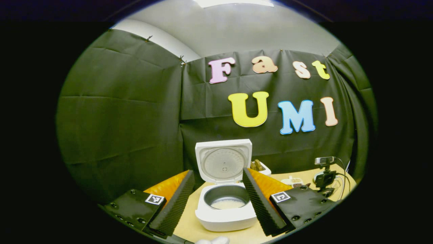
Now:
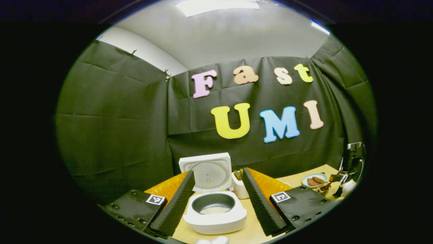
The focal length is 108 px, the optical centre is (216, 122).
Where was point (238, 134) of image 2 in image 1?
[255, 122]
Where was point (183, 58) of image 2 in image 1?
[198, 48]
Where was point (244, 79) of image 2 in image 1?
[263, 68]
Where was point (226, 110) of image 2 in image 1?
[244, 97]
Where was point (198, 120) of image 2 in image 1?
[214, 106]
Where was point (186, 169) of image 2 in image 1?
[201, 157]
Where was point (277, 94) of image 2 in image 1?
[296, 87]
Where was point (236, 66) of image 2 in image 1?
[255, 56]
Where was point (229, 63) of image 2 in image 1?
[247, 52]
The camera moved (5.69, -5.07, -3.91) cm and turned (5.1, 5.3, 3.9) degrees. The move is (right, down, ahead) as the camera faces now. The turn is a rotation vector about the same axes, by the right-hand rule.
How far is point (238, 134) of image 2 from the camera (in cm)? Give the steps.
Same point in image 1: (255, 122)
Lens distortion: small
With the camera's turn undone = (255, 122) rotated by (-5.1, -5.3, -3.9) degrees = (244, 129)
Parallax in x = 244 - 238 = 6 px, too small to triangulate
Depth by eye ≈ 95.5 cm
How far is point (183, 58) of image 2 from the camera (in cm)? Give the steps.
Same point in image 1: (198, 48)
Lens distortion: too large to triangulate
Depth by eye ≈ 239.4 cm
